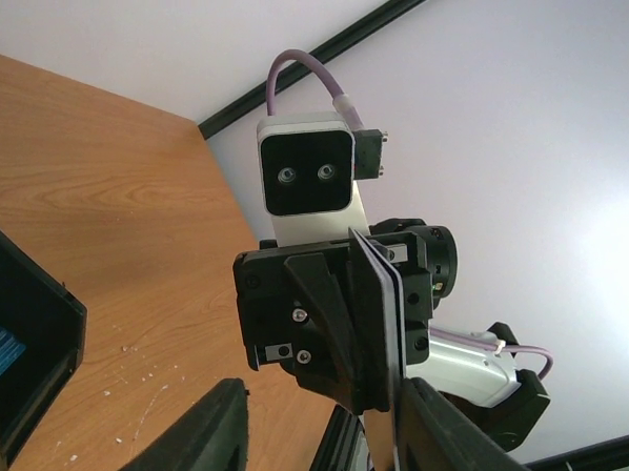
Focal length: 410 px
> How far is the blue credit card displaced sideways from the gripper fingers?
1) left 24.7 centimeters
2) right 24.7 centimeters
1)
> What forward advance puts the fingertips level with the blue credit card?
1) 18.2 centimeters
2) 38.9 centimeters
3) 8.5 centimeters
4) 4.0 centimeters
1)
